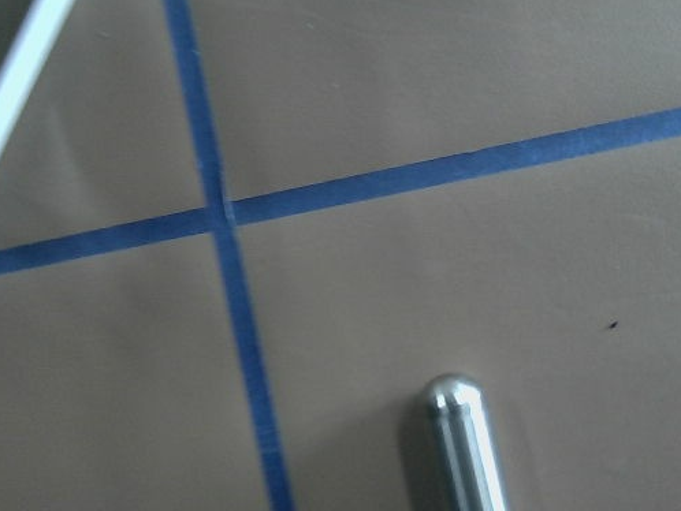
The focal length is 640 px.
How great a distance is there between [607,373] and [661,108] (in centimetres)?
9.6

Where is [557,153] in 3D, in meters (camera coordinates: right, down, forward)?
(0.078, -0.037, 0.225)

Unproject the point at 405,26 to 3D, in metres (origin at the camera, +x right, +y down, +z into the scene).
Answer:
(0.024, -0.085, 0.234)

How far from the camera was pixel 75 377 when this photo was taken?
0.265 m

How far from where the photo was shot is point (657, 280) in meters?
0.221

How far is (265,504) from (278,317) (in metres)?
0.074

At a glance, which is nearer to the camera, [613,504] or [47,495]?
[613,504]

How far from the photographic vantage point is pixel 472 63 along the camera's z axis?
0.230 metres

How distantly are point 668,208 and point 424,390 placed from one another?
0.359ft

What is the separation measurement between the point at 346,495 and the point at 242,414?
2.00 inches

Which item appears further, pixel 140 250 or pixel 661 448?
pixel 140 250

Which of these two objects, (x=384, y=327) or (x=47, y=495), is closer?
(x=384, y=327)

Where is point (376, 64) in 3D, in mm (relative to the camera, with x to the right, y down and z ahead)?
(14, -71, 236)

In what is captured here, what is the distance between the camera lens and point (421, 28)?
0.233 meters

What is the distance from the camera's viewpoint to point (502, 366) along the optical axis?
23.1 centimetres

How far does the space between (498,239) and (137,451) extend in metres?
0.166

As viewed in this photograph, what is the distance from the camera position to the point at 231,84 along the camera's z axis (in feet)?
0.811

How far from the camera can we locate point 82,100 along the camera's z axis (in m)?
0.259

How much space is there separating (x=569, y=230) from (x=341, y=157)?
8.8 centimetres

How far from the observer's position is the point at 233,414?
253 millimetres

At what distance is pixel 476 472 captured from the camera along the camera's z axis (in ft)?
0.739
